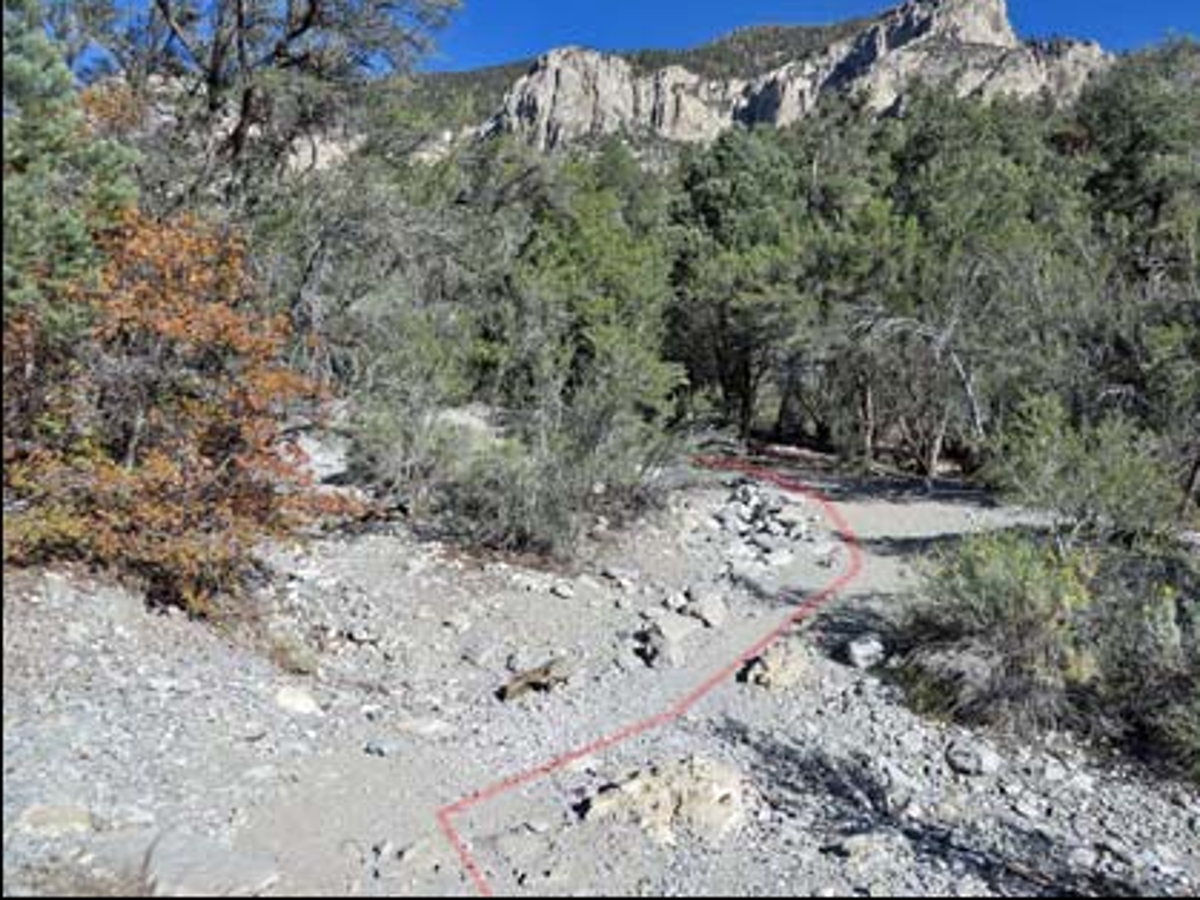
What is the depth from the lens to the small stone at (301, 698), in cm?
702.7
